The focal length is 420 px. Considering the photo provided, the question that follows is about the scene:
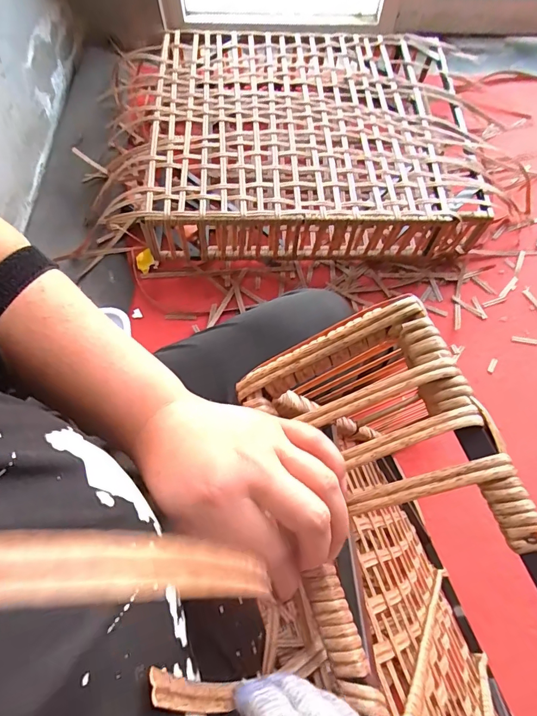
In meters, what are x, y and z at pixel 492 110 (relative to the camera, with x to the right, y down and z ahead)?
(0.632, -0.698, 1.186)

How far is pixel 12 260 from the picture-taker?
0.264m

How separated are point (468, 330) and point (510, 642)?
59.5 centimetres

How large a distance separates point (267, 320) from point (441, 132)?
80.8 cm

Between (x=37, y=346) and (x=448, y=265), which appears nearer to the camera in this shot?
(x=37, y=346)

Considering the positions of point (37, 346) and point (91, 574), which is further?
point (37, 346)

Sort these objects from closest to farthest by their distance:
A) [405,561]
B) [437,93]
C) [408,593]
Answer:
[408,593] → [405,561] → [437,93]

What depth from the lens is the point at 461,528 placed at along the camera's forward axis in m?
0.801

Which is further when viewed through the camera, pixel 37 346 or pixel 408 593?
pixel 408 593

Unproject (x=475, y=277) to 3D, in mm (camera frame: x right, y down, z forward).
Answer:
(488, -189, 991)

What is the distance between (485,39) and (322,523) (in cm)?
168.9

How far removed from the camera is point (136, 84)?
1003 mm

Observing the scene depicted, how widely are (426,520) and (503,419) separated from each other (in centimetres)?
26.7

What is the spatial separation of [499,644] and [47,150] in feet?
4.941

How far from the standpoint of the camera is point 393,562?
1.585 feet

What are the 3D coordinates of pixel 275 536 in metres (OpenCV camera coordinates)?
(0.004, 0.090, 0.212)

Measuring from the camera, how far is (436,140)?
0.963m

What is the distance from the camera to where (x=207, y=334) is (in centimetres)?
43.3

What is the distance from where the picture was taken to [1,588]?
0.086 m

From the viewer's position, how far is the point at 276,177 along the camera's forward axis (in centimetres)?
88.3

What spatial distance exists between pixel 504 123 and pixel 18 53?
3.973ft

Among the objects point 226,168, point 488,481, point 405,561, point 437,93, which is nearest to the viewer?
point 488,481

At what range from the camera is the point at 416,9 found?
1265 mm
